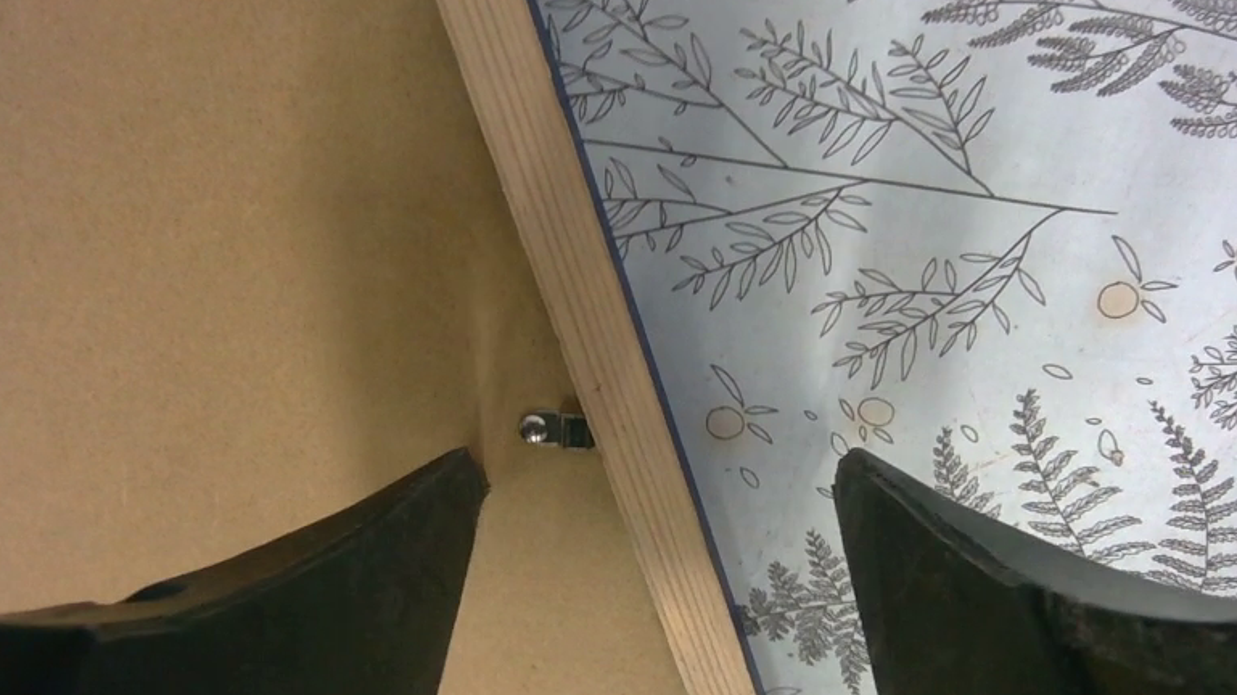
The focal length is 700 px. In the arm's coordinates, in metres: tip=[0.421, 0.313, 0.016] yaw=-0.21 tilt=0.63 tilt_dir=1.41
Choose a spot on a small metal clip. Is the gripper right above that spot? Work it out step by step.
Small metal clip: pixel (549, 428)
Where the gripper would land: (654, 465)
Offset right in the picture ~ -0.023 m
Offset up in the picture ~ 0.006 m
Picture right, in the arm's axes = (cos(yaw), sin(yaw)) = (cos(-0.21), sin(-0.21)) = (0.978, -0.208)
Picture up, in the arm's axes = (-sin(yaw), cos(yaw)) = (0.208, 0.978)
Move = offset right * picture right + offset up * picture up = -0.023 * (0.978, -0.208) + 0.006 * (0.208, 0.978) = (-0.021, 0.011) m
Goal = tip + move = (0.421, 0.313) + (-0.021, 0.011) = (0.400, 0.324) m
Length of the move = sqrt((-0.021)**2 + 0.011**2) = 0.024 m
Lined up (within 0.02 m)? 0.024 >= 0.02, so no
